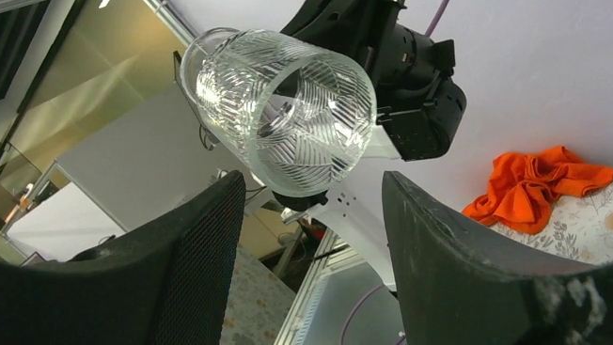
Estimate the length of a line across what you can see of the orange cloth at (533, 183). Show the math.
True size: about 12.5 cm
Opposite edges: (512, 152), (551, 209)
Size in the image = sqrt((551 - 512)^2 + (209 - 152)^2) = 69 px
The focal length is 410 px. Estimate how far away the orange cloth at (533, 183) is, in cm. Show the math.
Depth = focal length * true size / size in the image = 410 * 12.5 / 69 = 74.3 cm
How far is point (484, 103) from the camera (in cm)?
78.6
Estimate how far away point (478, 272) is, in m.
0.062
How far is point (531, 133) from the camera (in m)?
0.782
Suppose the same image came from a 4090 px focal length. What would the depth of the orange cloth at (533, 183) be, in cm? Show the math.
Depth = focal length * true size / size in the image = 4090 * 12.5 / 69 = 740.9 cm
